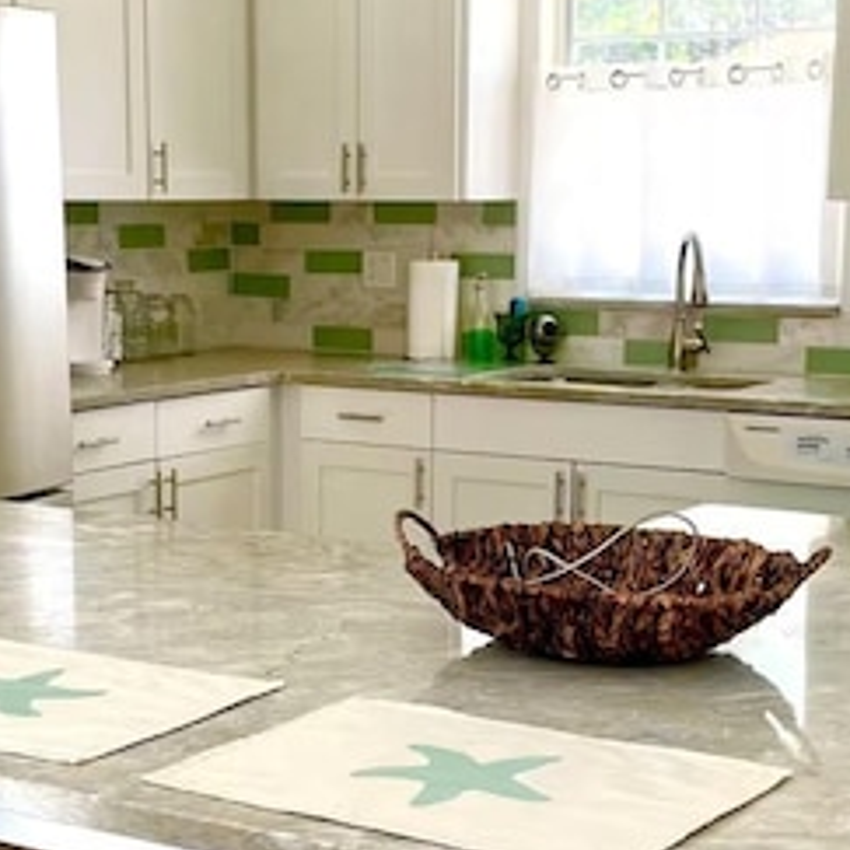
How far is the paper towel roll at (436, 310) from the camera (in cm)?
501.2
